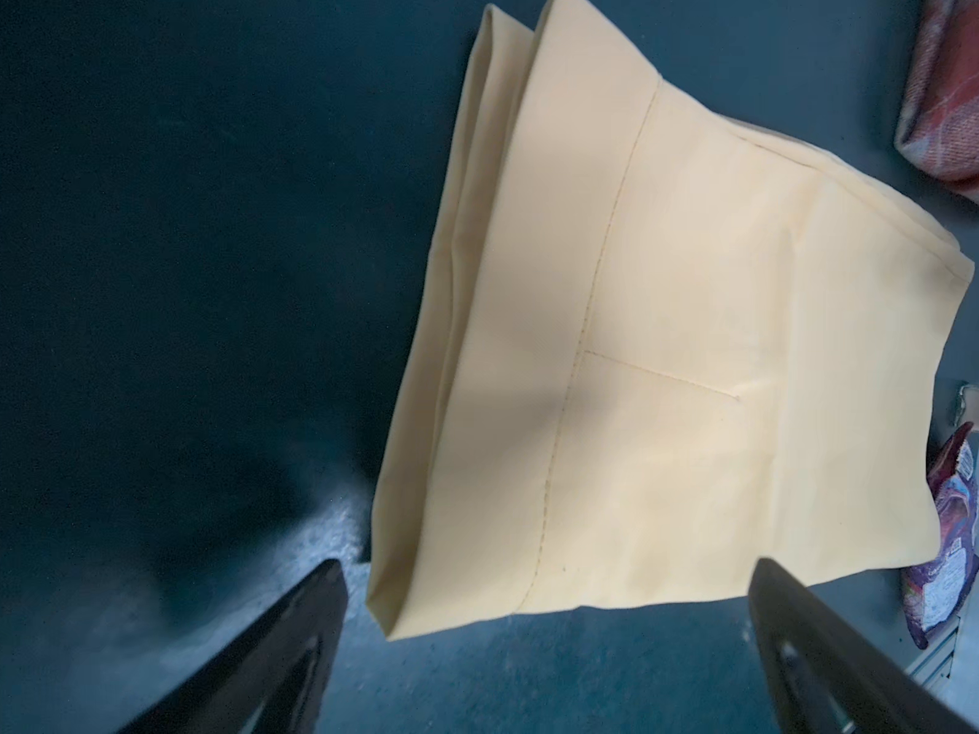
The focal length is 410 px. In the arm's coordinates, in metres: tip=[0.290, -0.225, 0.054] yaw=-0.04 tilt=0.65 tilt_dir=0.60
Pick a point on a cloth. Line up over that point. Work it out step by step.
Cloth: pixel (689, 300)
Going straight down, the gripper lands at: (466, 508)
Gap right in the image: about 0.087 m
Gap up in the image: about 0.064 m
Image right, in the arm's axes = (cos(yaw), sin(yaw)) = (cos(-0.04), sin(-0.04)) = (0.999, -0.040)
Image up, in the arm's axes = (-sin(yaw), cos(yaw)) = (0.040, 0.999)
Move = gap right * image right + gap up * image up = 0.087 * (0.999, -0.040) + 0.064 * (0.040, 0.999) = (0.089, 0.060) m
Target = tip + move = (0.290, -0.225) + (0.089, 0.060) = (0.379, -0.165) m
Distance to move = sqrt(0.089^2 + 0.060^2) = 0.107 m
Lined up already (within 0.02 m)? 0.107 >= 0.02, so no
